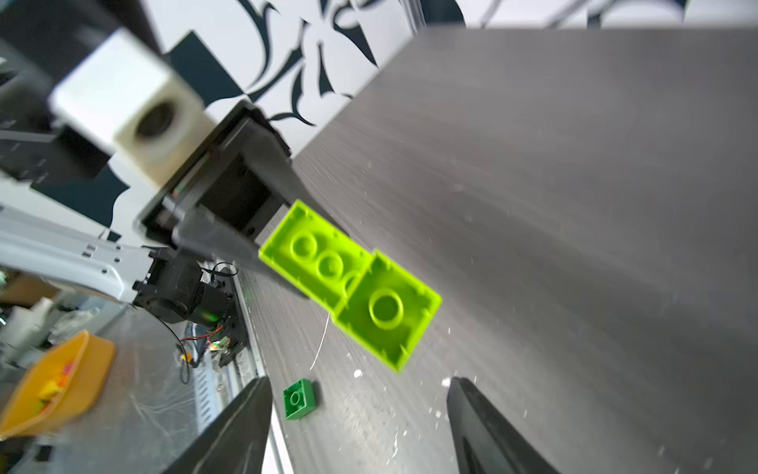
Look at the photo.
- Is the gripper horizontally offset to the right of the green toy brick at <314, 255>?
A. No B. Yes
- B.
- Is the straight-line separation between the green toy block at <385, 315> and the gripper's fingertips at most 1.5 centimetres?
A. Yes B. No
- B.
- In this image, which way should the gripper move vertically to get farther from the green toy brick at <314, 255>? Select up or down.
A. down B. up
- A.
